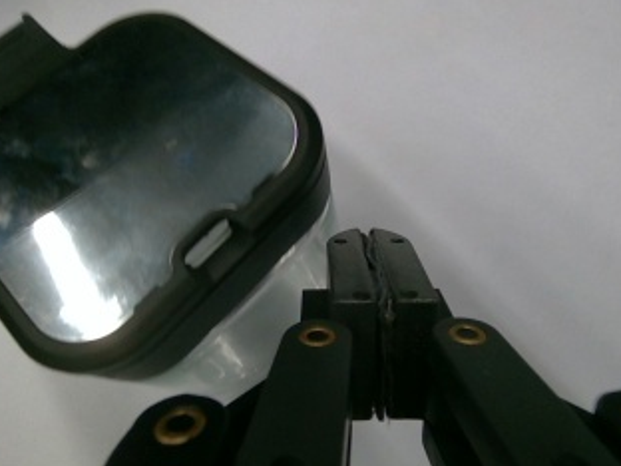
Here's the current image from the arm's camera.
estimated depth of the surface at (293, 343)	7 centimetres.
the surface at (562, 140) camera range	18 centimetres.
the surface at (490, 40) depth from viewpoint	21 centimetres.
larger camera distance the surface at (411, 353) or the surface at (506, 86)	The surface at (506, 86).
depth at the surface at (572, 317)	15 centimetres.
lens-to-surface at (267, 423) distance	5 centimetres.
